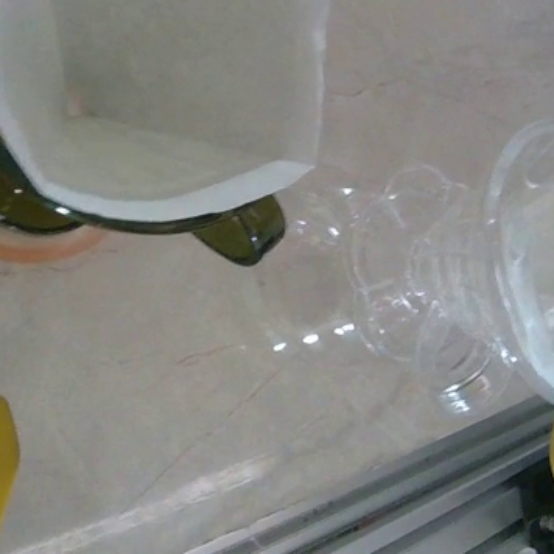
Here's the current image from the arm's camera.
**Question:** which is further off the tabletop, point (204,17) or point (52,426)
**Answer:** point (204,17)

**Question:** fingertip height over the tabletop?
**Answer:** 217 millimetres

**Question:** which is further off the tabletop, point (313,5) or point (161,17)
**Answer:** point (313,5)

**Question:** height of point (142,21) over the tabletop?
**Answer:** 127 millimetres

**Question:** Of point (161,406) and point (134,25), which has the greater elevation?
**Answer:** point (134,25)

